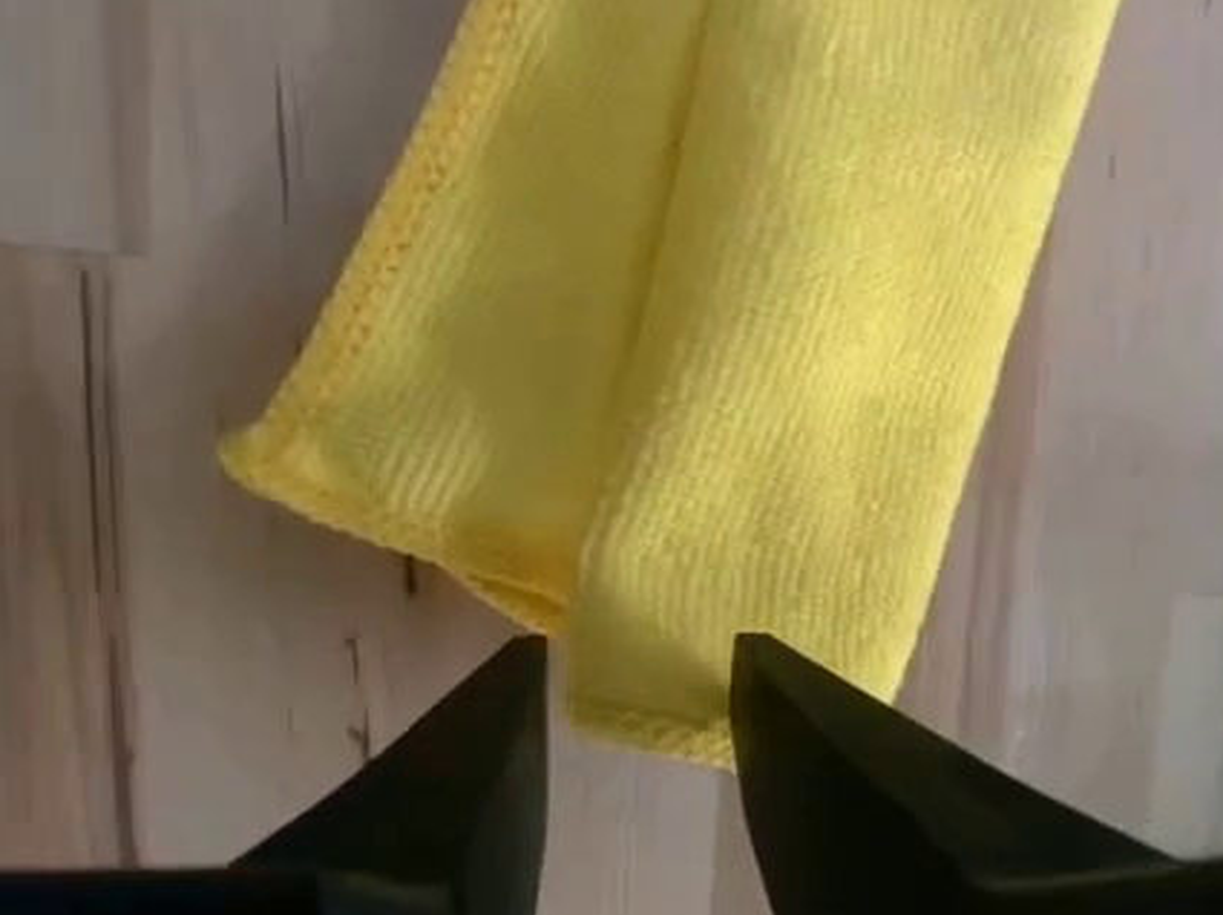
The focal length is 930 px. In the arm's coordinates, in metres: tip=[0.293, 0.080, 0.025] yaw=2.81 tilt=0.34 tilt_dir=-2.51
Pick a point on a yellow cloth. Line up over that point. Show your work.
Yellow cloth: pixel (634, 401)
Where the gripper would land: (631, 662)
Offset right in the image: about 0.003 m
Offset up in the image: about 0.033 m
Image right, in the arm's axes = (cos(yaw), sin(yaw)) = (cos(2.81), sin(2.81)) = (-0.946, 0.326)
Image up, in the arm's axes = (-sin(yaw), cos(yaw)) = (-0.326, -0.946)
Move = offset right * image right + offset up * image up = 0.003 * (-0.946, 0.326) + 0.033 * (-0.326, -0.946) = (-0.014, -0.030) m
Goal = tip + move = (0.293, 0.080) + (-0.014, -0.030) = (0.279, 0.050) m
Length of the move = sqrt((-0.014)^2 + (-0.030)^2) = 0.033 m
Lined up before the move (within 0.02 m)? 0.033 >= 0.02, so no
